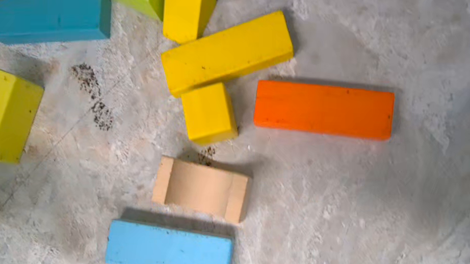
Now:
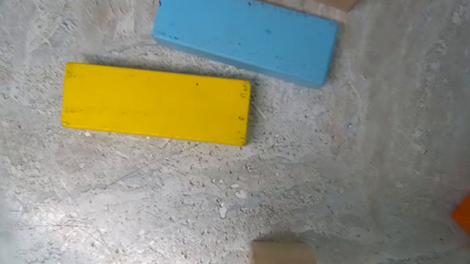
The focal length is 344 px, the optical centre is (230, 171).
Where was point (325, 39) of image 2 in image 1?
[223, 252]
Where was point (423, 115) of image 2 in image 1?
out of view
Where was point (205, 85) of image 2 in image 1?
out of view
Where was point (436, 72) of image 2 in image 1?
[316, 258]
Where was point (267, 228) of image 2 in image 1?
out of view
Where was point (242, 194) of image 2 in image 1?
out of view
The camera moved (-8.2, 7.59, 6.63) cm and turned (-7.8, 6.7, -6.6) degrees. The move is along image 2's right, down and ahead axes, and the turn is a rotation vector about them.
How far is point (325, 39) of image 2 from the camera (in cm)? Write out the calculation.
In image 1: (223, 252)
Lens distortion: small, but non-square pixels can throw off triangulation
Depth by eye ≈ 16.7 cm
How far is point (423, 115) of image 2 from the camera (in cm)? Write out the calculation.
In image 1: out of view, so can't triangulate
Depth by eye ≈ 18.2 cm
